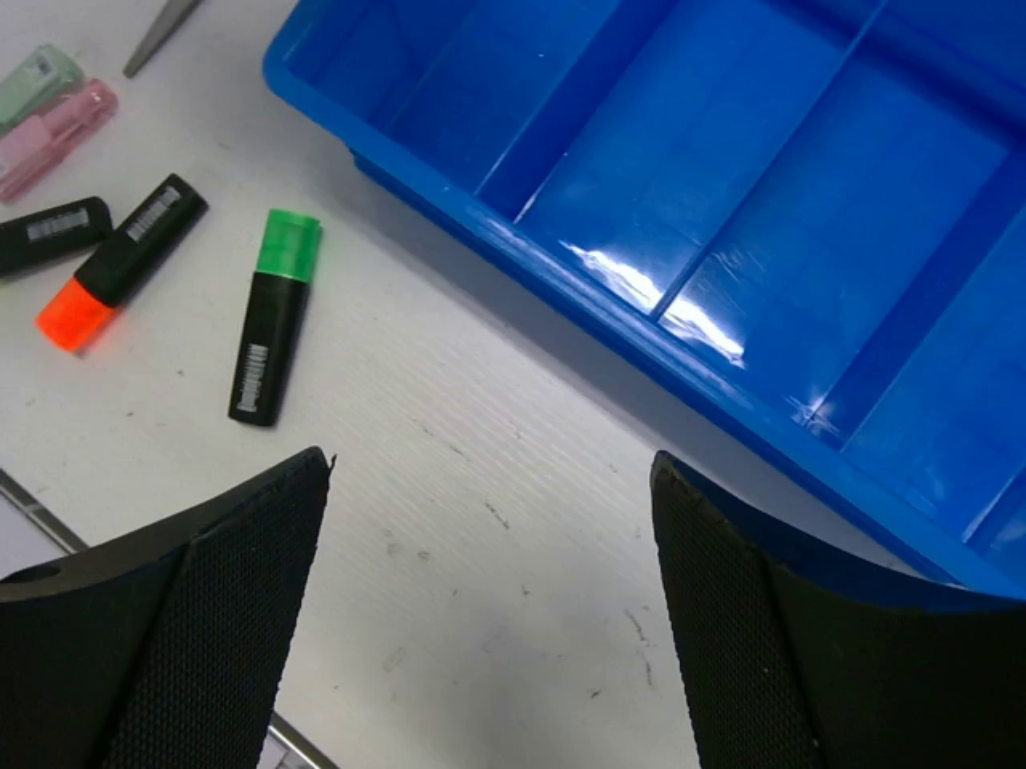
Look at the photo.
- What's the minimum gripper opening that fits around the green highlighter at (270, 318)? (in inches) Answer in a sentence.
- The estimated width of the green highlighter at (270, 318) is 1.0 inches.
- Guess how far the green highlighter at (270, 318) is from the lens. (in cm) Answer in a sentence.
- The range from the camera to the green highlighter at (270, 318) is 30.1 centimeters.
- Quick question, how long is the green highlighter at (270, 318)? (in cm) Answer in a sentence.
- In real life, the green highlighter at (270, 318) is about 10.5 centimeters long.
